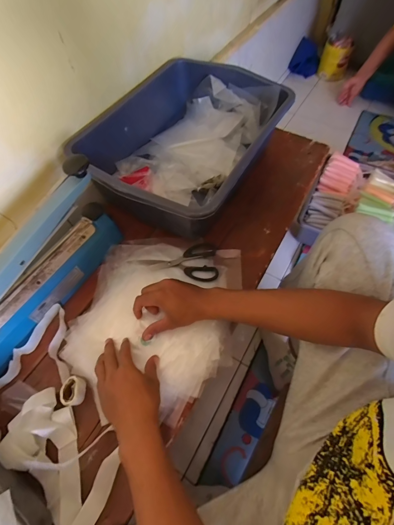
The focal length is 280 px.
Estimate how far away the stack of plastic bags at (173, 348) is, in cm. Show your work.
Edges: (167, 244), (168, 427)
Actual span ≈ 36.0 cm
Span in pixels = √((168 - 167)² + (427 - 244)²) = 183 px
Distance from the camera = focal length · actual span / span in pixels = 280 · 36.0 / 183 = 55.1 cm
